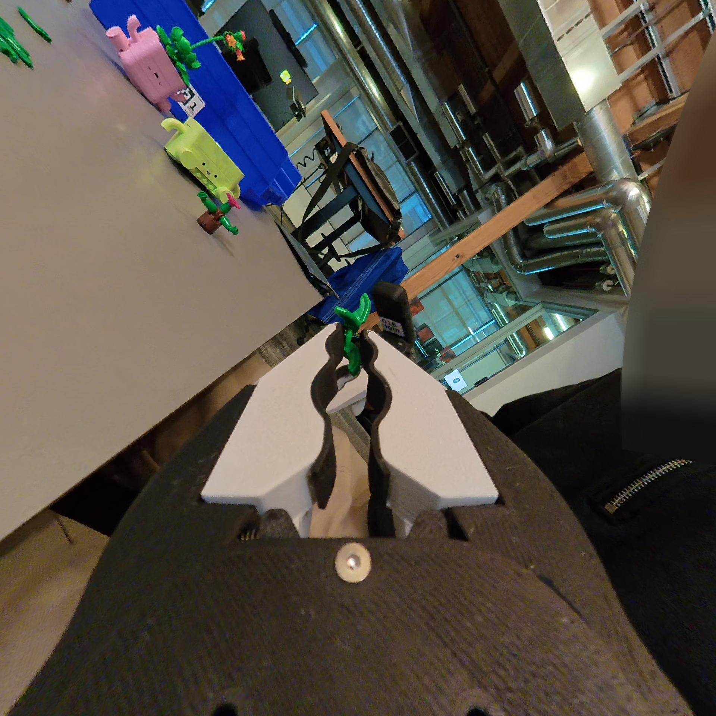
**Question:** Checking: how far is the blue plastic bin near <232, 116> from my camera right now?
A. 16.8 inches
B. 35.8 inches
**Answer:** A

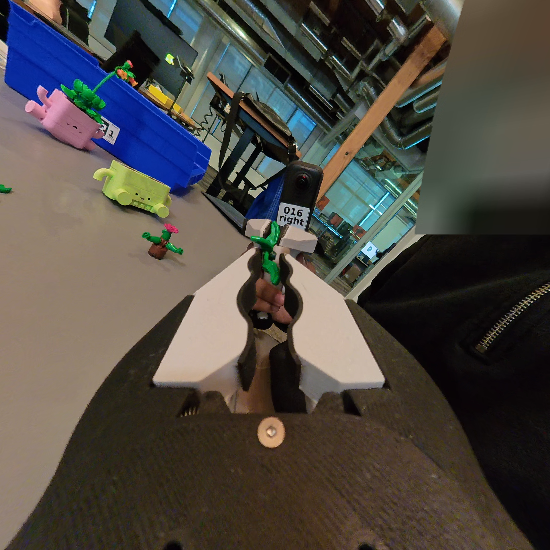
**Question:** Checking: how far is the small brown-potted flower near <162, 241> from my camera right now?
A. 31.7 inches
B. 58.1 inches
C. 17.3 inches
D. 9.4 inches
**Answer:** D

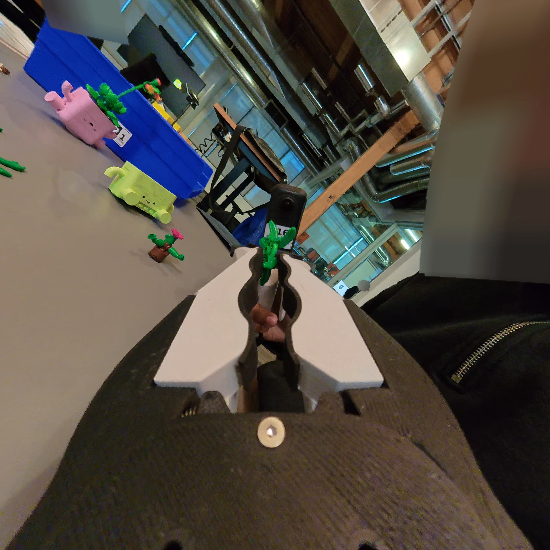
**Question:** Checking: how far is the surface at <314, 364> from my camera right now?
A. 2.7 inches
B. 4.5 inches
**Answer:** A

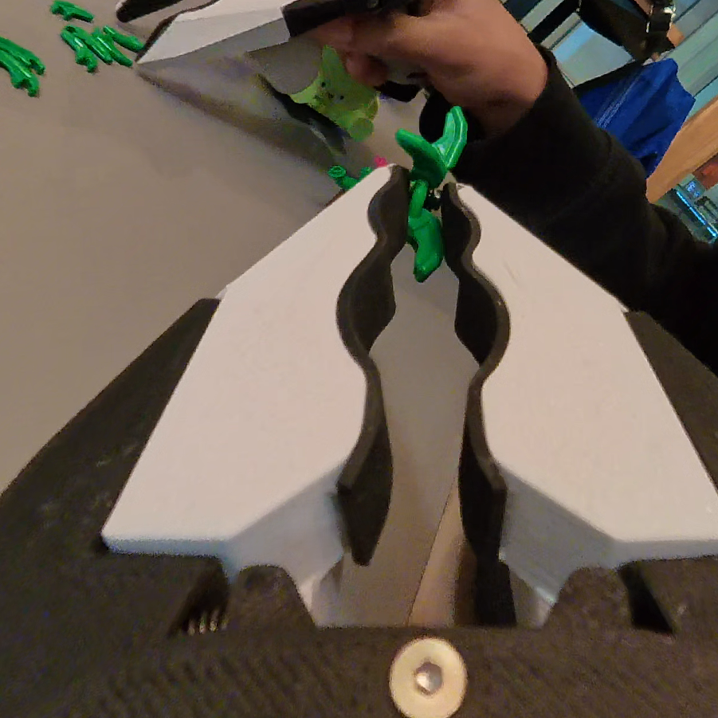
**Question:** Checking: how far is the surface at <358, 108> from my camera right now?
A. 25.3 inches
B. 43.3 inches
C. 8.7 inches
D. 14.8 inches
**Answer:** D

